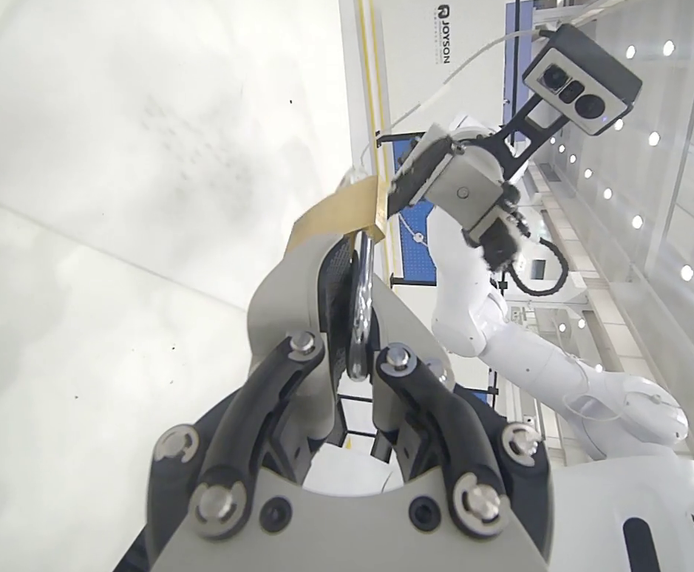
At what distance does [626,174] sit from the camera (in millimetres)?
4789

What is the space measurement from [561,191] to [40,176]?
7.639m

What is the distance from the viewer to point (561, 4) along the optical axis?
432.9 cm

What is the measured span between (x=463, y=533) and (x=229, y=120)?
1.222ft

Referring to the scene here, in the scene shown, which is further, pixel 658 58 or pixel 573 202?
pixel 573 202

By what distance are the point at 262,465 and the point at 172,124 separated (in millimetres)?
290

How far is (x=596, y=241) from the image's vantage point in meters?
5.692

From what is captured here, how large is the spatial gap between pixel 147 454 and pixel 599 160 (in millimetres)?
6952

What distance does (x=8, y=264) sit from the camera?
0.614ft

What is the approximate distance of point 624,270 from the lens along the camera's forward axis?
5.115 m

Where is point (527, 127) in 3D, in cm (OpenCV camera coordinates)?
(14.2, -12.5, 26.5)

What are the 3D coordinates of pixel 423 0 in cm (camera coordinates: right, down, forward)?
(53.0, -200.0, 230.4)

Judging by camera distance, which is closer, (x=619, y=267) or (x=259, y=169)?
(x=259, y=169)

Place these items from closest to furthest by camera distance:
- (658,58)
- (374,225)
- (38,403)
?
(374,225)
(38,403)
(658,58)

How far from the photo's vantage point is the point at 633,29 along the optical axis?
163.84 inches

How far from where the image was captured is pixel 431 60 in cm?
247.9

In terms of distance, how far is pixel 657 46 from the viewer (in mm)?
3840

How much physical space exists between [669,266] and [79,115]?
597.7 cm

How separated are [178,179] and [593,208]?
7029 millimetres

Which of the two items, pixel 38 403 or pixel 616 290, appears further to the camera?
pixel 616 290

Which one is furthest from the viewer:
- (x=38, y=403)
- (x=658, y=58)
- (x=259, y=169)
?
(x=658, y=58)

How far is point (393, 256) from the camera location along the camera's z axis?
3803mm

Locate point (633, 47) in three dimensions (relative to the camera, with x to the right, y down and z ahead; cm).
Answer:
(386.8, -320.8, 422.4)
